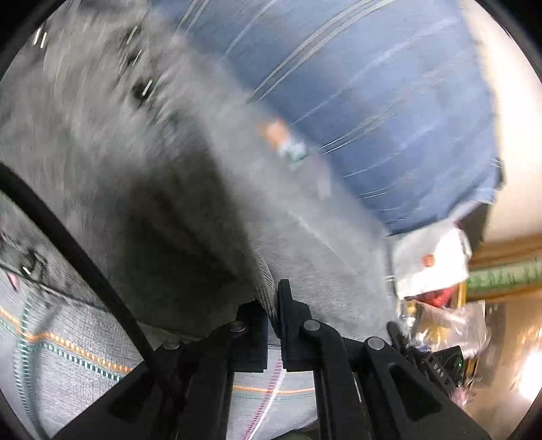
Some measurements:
- Compute the depth of point column 413, row 119 in camera coordinates. Answer in cm. Digits only.
= 25.3
- Looking at this photo, is the white packet located at column 433, row 263 or point column 183, row 302 farther from where the picture was taken?
= white packet located at column 433, row 263
- How far is the blue striped pillow located at column 389, row 102 beyond the grey pants located at column 142, row 175 as seen from the camera? Answer in cm. Digits only.
= 11.9
- How far does point column 156, row 158 lie from the point of view of this shot? Answer in cm. Digits only.
= 12.5
- Give the depth of point column 296, row 68 relative to the camera. Answer in cm. Digits only.
= 21.1
- For this image, determine the depth of point column 307, row 119. Answer in cm. Digits only.
= 28.4
- For point column 198, row 215 and point column 307, row 350, which is farther from the camera?
= point column 198, row 215
